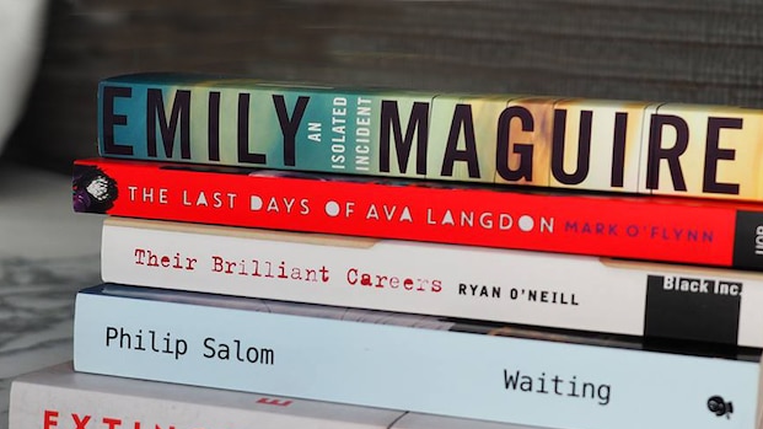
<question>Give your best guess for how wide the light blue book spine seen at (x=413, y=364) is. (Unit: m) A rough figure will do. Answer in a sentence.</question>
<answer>The light blue book spine seen at (x=413, y=364) has a width of 0.03 m.</answer>
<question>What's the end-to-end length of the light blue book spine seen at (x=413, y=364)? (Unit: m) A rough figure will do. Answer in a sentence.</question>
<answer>At full length, the light blue book spine seen at (x=413, y=364) measures close to 0.21 m.</answer>
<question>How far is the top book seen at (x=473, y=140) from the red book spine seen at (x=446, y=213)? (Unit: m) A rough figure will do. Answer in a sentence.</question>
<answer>A string stretched from the top book seen at (x=473, y=140) to the red book spine seen at (x=446, y=213) would measure 0.02 m.</answer>
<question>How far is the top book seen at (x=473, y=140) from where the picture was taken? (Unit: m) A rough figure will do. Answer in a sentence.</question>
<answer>The camera is separated from the top book seen at (x=473, y=140) by 0.57 m.</answer>
